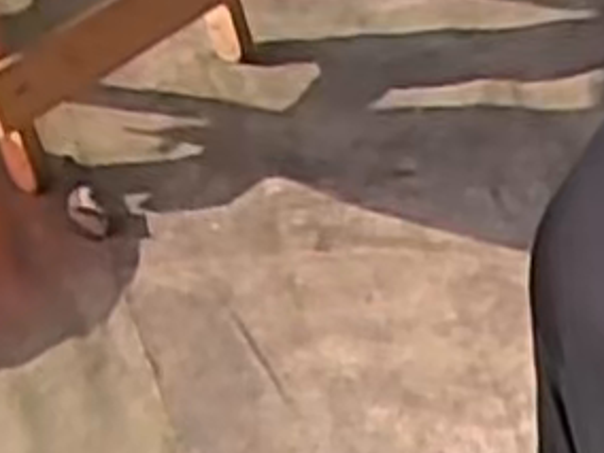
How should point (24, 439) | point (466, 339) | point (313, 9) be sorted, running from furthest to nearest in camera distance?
1. point (313, 9)
2. point (466, 339)
3. point (24, 439)

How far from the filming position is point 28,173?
1.073 metres

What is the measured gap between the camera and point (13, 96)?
102.3 centimetres

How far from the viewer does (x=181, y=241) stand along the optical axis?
3.476ft

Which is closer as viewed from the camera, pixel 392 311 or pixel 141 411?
pixel 141 411

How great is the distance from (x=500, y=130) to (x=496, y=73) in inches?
4.07

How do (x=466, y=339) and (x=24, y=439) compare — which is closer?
(x=24, y=439)

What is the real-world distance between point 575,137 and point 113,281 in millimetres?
417

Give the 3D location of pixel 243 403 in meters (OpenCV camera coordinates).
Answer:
(-0.039, 0.120, 0.950)

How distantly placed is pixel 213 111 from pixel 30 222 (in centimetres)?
19.1

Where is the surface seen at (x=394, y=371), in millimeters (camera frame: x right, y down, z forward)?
(64, 100, 983)

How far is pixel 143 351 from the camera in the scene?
0.969 meters

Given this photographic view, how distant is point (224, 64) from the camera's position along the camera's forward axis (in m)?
1.232

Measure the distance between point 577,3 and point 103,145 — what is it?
48.5 cm

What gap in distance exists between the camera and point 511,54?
129.6 cm

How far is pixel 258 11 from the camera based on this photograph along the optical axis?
1309 mm

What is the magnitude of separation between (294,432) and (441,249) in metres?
0.217

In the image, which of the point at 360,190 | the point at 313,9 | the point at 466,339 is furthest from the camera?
the point at 313,9

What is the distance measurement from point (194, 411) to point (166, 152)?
0.290 metres

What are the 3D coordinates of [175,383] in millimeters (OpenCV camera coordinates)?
(-86, 107, 953)

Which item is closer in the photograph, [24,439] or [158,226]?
[24,439]

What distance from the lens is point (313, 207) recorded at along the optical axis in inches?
42.88

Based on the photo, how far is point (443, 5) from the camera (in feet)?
4.380
